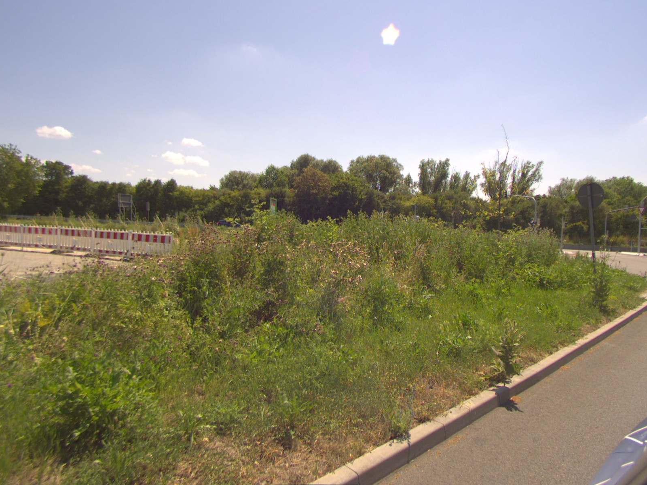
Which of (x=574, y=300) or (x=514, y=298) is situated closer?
(x=514, y=298)

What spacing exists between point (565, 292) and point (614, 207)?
231ft

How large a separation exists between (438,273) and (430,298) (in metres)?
1.74

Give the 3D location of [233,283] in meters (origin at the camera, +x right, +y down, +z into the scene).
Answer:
(-1.10, 0.48, 4.89)

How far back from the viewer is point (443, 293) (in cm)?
780

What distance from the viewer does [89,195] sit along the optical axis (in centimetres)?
7153

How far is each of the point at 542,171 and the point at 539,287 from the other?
74251 mm

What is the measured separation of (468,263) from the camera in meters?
9.74

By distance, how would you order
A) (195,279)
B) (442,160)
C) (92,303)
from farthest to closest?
(442,160) > (195,279) > (92,303)

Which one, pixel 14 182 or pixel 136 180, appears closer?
pixel 14 182

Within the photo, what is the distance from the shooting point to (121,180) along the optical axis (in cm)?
7234

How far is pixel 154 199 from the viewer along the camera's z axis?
222 feet

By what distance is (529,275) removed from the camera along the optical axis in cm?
1067

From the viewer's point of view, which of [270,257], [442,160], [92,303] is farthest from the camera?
[442,160]

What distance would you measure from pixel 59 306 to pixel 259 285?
221 centimetres

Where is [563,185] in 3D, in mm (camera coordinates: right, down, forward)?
(47806, -10961, 80670)

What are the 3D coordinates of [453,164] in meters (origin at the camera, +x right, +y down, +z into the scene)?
(24.02, -13.87, 74.51)

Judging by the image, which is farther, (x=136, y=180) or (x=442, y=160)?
(x=442, y=160)

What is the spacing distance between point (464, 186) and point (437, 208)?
41.4 ft

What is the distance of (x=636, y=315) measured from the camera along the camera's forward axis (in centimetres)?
825

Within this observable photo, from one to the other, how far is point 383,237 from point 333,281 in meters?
4.21

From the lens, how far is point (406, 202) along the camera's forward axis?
62.6 m

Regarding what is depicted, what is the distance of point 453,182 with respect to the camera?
73.3 meters
